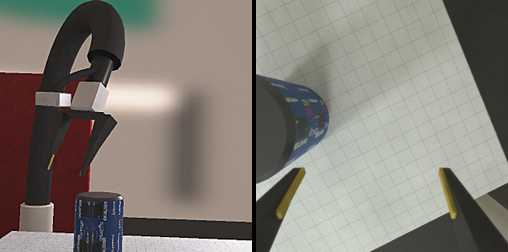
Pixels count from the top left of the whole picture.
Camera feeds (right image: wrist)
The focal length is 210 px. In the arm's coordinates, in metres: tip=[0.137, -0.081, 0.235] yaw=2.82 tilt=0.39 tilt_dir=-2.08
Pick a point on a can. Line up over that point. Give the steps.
Can: pixel (264, 126)
Going straight down, the gripper lands at: (373, 133)
Offset right in the image ≈ -0.067 m
Offset up in the image ≈ 0.020 m
Image right, in the arm's axes = (cos(yaw), sin(yaw)) = (cos(2.82), sin(2.82)) = (-0.949, 0.316)
Image up, in the arm's axes = (-sin(yaw), cos(yaw)) = (-0.316, -0.949)
Move = offset right * image right + offset up * image up = -0.067 * (-0.949, 0.316) + 0.020 * (-0.316, -0.949) = (0.057, -0.040) m
Target = tip + move = (0.137, -0.081) + (0.057, -0.040) = (0.194, -0.121) m
Distance to move = sqrt(0.057^2 + (-0.040)^2) = 0.070 m
Lined up before moving (within 0.02 m)? 0.070 >= 0.02, so no
